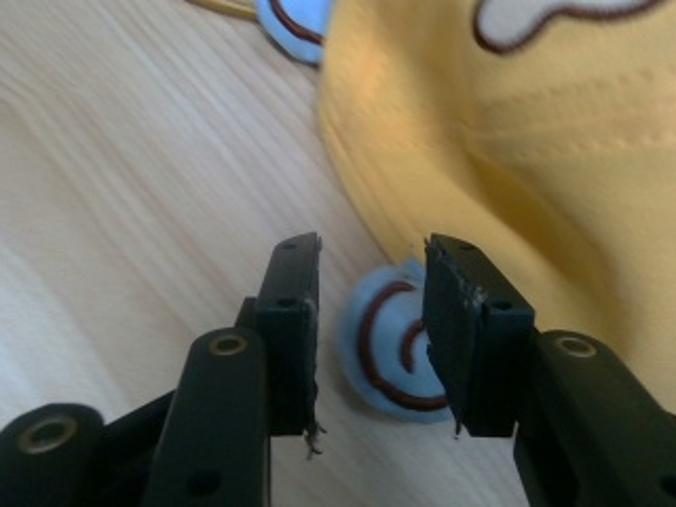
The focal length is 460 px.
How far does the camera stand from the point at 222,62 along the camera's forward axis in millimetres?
160

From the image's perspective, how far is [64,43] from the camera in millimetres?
147

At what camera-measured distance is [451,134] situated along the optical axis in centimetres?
14.0

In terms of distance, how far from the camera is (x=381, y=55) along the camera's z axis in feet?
0.471

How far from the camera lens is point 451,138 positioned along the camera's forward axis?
141 millimetres

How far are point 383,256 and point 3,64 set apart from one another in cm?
13.3

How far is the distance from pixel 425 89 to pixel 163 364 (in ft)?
0.361

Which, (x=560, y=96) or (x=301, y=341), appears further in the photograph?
(x=560, y=96)

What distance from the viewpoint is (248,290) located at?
0.133 meters

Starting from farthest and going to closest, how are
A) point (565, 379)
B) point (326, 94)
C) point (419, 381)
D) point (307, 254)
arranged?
1. point (326, 94)
2. point (419, 381)
3. point (307, 254)
4. point (565, 379)

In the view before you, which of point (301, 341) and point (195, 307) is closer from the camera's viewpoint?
point (301, 341)

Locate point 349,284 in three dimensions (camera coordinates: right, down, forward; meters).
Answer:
(0.003, 0.009, 0.141)

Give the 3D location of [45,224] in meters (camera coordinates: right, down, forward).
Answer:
(-0.082, -0.008, 0.125)

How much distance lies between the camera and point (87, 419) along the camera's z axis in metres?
0.057

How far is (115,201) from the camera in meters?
0.133

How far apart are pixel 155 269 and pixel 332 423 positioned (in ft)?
0.215

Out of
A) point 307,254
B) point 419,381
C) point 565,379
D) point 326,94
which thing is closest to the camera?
point 565,379

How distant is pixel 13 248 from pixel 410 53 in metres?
0.127

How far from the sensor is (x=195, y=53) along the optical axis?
0.158 meters

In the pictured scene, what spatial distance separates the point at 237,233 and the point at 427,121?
68 millimetres

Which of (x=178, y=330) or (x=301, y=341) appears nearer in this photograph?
(x=301, y=341)

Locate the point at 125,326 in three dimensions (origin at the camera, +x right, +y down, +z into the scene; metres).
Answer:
(-0.057, 0.020, 0.121)

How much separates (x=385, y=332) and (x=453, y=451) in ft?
0.140
